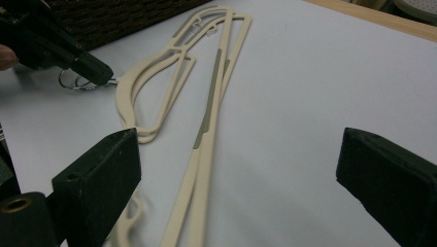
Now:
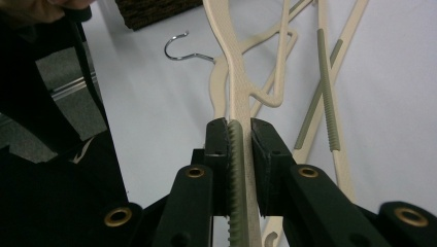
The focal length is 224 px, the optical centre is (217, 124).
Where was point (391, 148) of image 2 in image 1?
[267, 135]
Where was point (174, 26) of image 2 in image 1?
hidden
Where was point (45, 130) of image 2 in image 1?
out of view
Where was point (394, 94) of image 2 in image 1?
[268, 94]
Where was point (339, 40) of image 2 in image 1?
[227, 60]
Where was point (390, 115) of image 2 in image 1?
[266, 111]
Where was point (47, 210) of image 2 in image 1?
out of view
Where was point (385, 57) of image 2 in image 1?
[262, 68]
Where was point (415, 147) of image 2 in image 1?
[284, 131]
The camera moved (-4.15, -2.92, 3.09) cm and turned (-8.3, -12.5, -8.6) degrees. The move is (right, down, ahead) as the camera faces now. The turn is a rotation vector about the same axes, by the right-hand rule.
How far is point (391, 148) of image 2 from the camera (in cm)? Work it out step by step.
Match in image 1: (267, 135)
Lens distortion: small
With the camera's turn undone = (267, 135) rotated by (8.3, 12.5, 8.6) degrees = (322, 114)
Parallax in x = 322 - 391 = -69 px
Pixels from centre = 322 - 217 = 105 px
Depth = (focal length * move right - pixels from centre * move ahead) / parallax = (224 * (-4.15) - 105 * 3.09) / (-69) = (-929.6 - 324.45) / (-69) = -1254.05 / (-69) = 18.2 cm
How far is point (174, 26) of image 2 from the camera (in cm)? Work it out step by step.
Match in image 1: hidden, so can't triangulate
Estimated depth ≈ 31.6 cm
